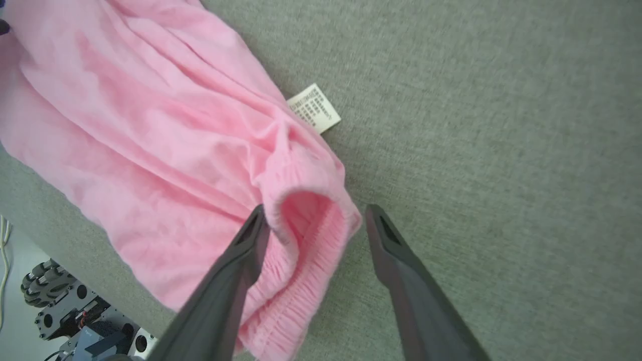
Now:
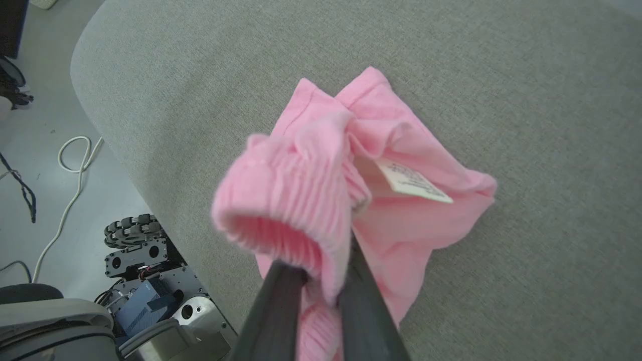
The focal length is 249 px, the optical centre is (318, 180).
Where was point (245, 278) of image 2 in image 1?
[100, 248]
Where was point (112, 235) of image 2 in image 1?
[28, 291]
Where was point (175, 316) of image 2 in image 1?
[131, 352]
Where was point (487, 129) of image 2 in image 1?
out of view
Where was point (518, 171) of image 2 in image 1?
out of view
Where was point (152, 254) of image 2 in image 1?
[81, 295]
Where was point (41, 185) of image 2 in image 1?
out of view
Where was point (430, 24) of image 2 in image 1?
out of view
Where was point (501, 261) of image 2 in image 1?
[381, 74]
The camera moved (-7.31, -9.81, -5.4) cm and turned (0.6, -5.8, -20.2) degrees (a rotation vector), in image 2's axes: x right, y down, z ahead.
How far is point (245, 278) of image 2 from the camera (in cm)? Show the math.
Match in image 1: (100, 248)
Lens distortion: small
Corrected for the turn = (100, 248) rotated by (-0.6, 5.8, 20.2) degrees = (131, 176)
Parallax in x = 131 - 245 = -114 px
Pixels from centre = 131 - 318 = -187 px
Depth = (focal length · move right - pixels from centre · move ahead) / parallax = (249 · (-7.31) - (-187) · (-5.4)) / (-114) = (-1820.19 - 1009.8) / (-114) = -2829.99 / (-114) = 24.8 cm
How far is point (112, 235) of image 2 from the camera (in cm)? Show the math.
Match in image 1: (28, 291)
Lens distortion: too large to triangulate
Depth by eye ≈ 51.9 cm
